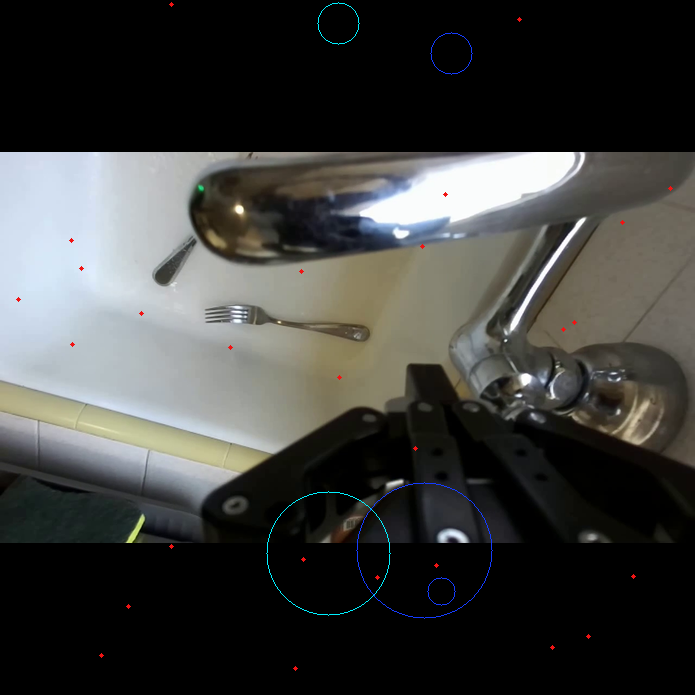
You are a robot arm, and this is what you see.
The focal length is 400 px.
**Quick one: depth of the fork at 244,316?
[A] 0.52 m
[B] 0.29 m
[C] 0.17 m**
A

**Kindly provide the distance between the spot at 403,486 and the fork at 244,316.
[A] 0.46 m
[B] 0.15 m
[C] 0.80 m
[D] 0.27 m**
A

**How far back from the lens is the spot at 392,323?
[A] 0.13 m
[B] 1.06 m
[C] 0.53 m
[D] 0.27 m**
C

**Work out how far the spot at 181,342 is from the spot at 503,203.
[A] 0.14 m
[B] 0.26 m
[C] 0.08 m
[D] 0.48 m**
D

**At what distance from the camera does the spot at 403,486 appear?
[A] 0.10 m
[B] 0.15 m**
A

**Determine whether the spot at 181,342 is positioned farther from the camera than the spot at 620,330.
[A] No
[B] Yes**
B

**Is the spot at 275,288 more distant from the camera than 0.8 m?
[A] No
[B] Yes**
A

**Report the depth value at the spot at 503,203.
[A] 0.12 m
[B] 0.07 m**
A

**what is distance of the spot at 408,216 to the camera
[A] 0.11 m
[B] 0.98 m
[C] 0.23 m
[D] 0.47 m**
A

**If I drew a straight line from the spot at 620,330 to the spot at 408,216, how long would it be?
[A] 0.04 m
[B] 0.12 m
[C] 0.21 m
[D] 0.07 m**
C

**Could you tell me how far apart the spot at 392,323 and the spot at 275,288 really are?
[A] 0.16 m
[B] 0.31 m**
A

